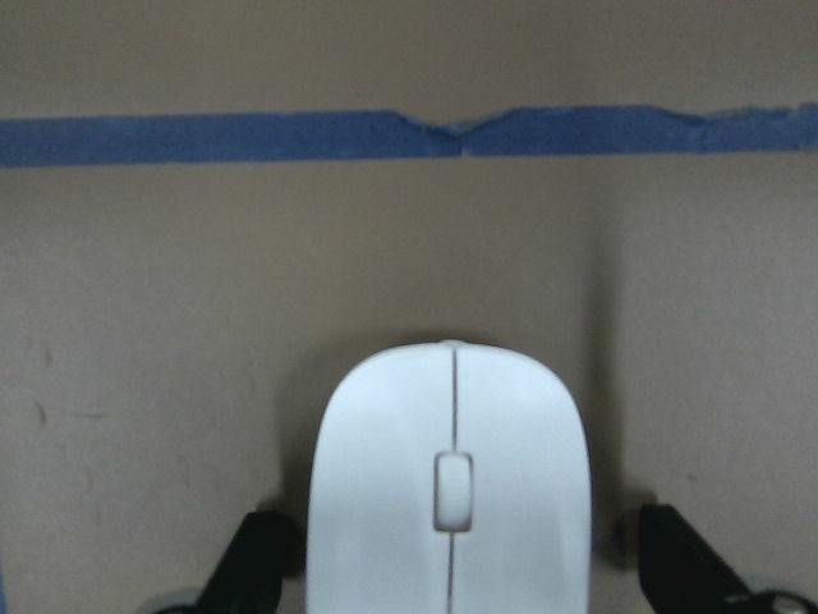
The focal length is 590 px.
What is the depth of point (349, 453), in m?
0.12
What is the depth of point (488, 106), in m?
0.13
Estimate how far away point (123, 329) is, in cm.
13.5
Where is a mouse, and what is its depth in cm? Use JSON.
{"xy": [450, 486], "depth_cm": 12.1}
